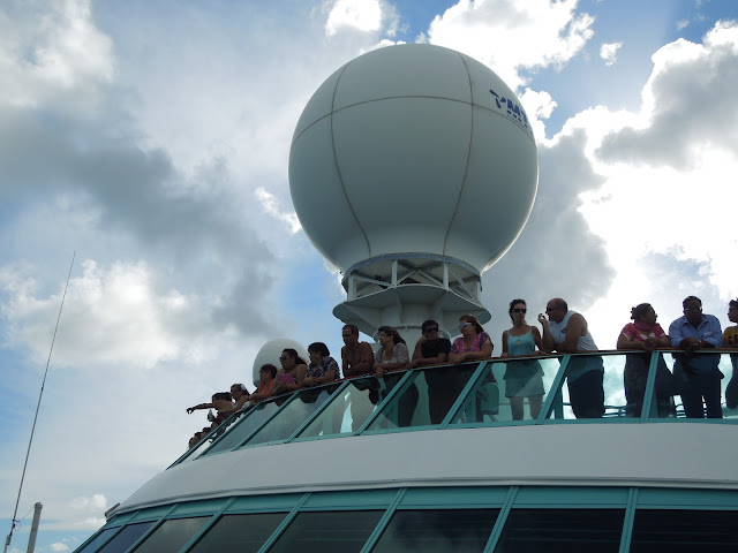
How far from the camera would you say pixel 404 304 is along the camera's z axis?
1819 centimetres

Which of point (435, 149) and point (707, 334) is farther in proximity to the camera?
point (435, 149)

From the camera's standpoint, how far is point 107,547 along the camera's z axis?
7.40 m

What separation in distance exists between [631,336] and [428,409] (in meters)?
2.24

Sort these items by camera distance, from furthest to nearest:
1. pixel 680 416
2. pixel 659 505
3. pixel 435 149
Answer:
pixel 435 149
pixel 680 416
pixel 659 505

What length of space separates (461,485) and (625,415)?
5.16ft

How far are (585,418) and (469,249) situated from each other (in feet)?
39.0

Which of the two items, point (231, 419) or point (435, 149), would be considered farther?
point (435, 149)

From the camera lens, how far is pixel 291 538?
562cm

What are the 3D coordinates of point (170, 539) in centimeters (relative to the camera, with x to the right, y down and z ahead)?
(-174, 230, 648)

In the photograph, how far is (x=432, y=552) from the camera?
5.00 m

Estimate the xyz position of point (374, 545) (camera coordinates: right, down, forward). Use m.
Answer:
(0.04, 1.87, 5.15)

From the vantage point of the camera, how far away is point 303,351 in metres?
31.4

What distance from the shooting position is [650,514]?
15.8 ft

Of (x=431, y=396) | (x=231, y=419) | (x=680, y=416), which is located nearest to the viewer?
(x=680, y=416)

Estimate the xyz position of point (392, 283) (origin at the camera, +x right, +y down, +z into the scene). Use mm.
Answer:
(551, 175, 17281)

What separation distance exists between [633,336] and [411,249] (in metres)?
9.81

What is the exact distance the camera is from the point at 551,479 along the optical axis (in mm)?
5312

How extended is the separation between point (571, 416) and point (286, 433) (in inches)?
121

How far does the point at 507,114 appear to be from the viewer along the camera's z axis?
1773 centimetres

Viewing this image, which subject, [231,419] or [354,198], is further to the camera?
[354,198]

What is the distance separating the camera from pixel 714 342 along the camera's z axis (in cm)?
721

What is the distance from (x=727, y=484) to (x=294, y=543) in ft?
10.1
